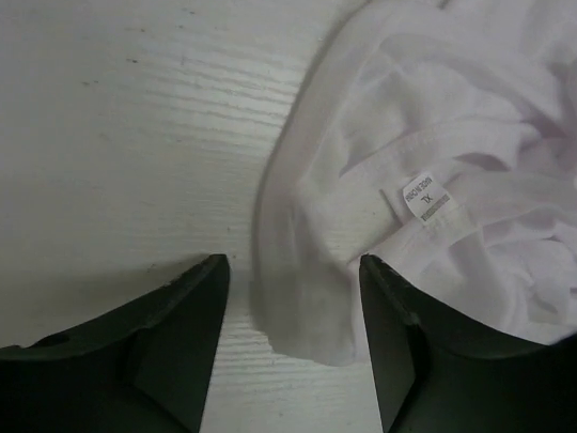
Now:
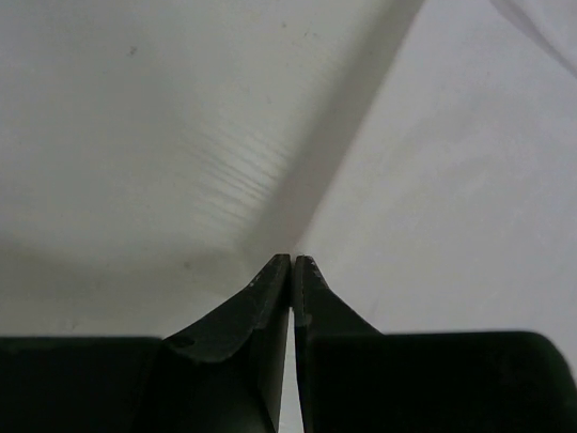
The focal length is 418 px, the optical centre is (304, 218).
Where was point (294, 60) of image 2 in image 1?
out of view
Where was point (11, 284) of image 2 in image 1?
out of view
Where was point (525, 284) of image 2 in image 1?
[438, 13]
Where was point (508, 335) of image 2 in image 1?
on the gripper
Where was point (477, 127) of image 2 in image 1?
out of view
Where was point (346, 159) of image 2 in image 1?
out of view
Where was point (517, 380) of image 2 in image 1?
on the gripper
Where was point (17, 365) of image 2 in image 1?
on the gripper
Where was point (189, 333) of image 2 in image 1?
on the gripper
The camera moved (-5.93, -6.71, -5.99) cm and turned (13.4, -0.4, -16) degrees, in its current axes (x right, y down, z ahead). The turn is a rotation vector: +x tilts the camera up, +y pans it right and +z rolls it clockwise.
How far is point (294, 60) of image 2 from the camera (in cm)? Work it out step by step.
Same point in image 1: out of view, so can't triangulate
Estimated depth ≈ 18.8 cm
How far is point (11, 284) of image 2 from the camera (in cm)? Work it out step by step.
Same point in image 1: out of view, so can't triangulate
Estimated depth ≈ 14.7 cm
